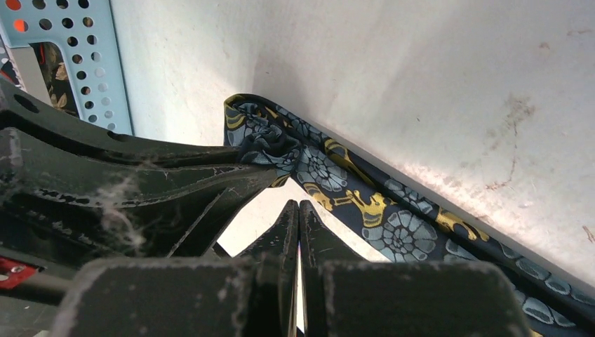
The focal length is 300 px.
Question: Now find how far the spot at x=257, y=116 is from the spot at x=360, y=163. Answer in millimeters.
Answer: 71 millimeters

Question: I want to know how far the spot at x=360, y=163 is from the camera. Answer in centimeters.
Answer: 16.6 centimeters

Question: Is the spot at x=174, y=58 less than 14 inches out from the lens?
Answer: yes

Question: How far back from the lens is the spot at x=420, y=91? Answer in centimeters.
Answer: 13.6 centimeters

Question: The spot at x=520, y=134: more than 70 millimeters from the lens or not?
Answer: yes

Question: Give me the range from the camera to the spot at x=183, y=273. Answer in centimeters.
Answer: 3.3 centimeters

